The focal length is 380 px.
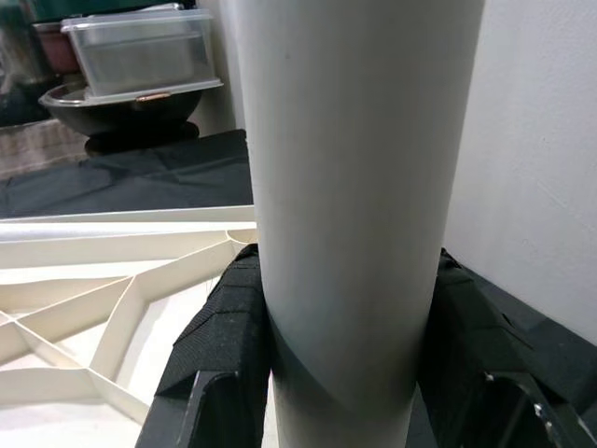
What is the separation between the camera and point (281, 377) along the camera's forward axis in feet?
0.251

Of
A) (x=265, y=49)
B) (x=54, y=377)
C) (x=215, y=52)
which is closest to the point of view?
(x=265, y=49)

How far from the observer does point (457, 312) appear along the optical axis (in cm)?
6.8

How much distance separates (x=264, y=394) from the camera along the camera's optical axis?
71 millimetres

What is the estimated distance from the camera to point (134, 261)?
0.404 meters

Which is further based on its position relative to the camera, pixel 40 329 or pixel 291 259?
pixel 40 329

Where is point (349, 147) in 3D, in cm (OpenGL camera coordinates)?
(0.8, 1.0, -5.3)

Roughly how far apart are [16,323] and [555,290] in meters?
0.448

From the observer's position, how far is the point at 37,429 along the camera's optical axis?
0.244 m

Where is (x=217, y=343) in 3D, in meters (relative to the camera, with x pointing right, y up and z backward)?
(-0.012, -0.021, -0.061)

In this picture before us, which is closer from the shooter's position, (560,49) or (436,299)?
(436,299)

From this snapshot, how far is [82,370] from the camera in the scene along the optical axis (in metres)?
0.257

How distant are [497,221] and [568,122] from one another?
0.106m

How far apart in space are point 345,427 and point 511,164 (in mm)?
319

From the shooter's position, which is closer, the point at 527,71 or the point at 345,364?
the point at 345,364

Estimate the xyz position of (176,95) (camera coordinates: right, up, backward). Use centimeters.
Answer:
(-26.3, 27.1, -84.3)

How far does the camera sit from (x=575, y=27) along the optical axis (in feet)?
0.845

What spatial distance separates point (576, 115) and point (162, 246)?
0.386 metres

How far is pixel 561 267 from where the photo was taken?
314 millimetres

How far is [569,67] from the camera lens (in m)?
0.267

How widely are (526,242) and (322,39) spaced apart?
353 mm

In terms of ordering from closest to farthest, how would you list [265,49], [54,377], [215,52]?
[265,49] < [54,377] < [215,52]

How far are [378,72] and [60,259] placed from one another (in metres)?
0.447
